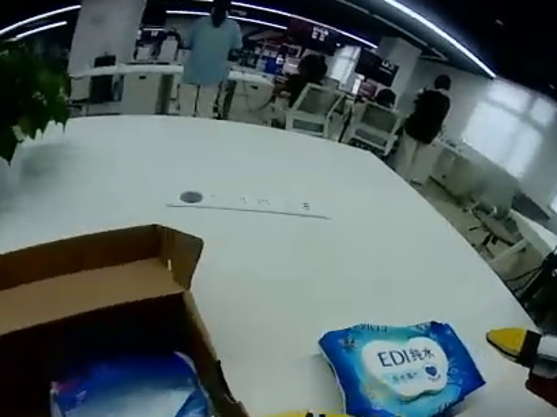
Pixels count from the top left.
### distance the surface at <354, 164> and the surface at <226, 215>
~58.7 cm.

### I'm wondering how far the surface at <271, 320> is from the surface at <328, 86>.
~259.2 cm.

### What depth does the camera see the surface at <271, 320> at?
~30.0 cm.

